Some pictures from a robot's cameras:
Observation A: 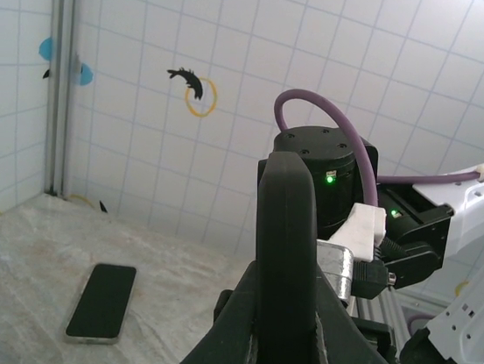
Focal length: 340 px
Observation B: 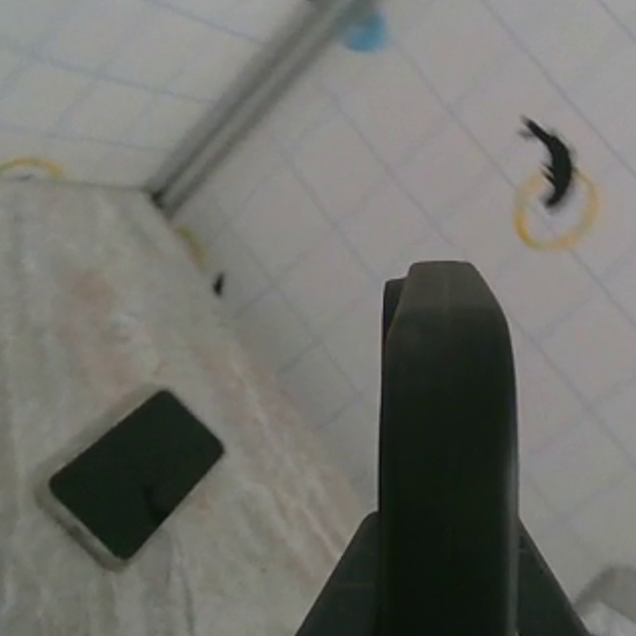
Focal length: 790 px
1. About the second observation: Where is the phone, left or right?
left
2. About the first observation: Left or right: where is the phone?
left
